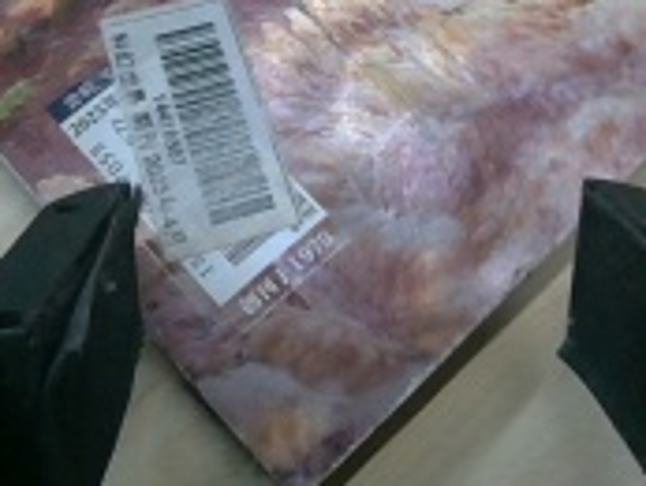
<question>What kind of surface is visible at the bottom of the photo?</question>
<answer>A pale, beige tabletop or similar flat surface</answer>
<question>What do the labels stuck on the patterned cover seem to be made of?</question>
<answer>They seem to be made of paper.</answer>
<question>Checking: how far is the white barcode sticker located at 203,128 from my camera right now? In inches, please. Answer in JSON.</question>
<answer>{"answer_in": 5}</answer>
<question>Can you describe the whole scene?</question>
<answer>A flat, book-like item with a painterly purple, pink and orange cover lies at an angle on a pale surface. Overlapping white labels, one with a clear barcode, are stuck near its upper left. Two dark gripper fingers show at the left and right edges of the view.</answer>
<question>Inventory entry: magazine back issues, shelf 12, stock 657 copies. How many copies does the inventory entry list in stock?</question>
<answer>657 copies</answer>
